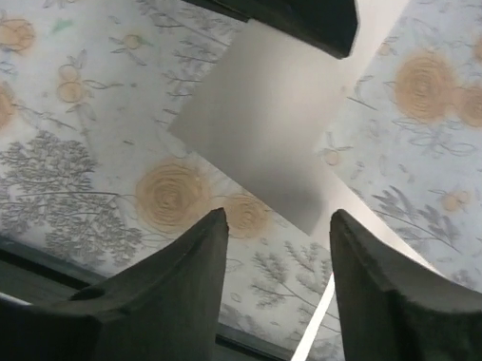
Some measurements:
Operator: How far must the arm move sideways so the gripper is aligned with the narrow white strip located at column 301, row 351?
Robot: 1.4 cm to the right.
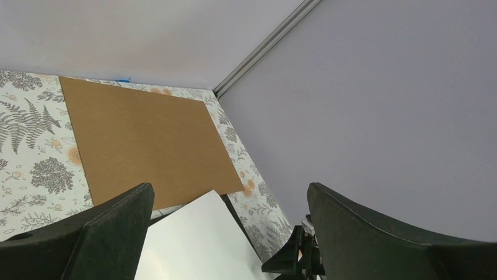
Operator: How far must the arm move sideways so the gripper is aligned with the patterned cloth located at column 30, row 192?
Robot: 29.5 cm to the left.
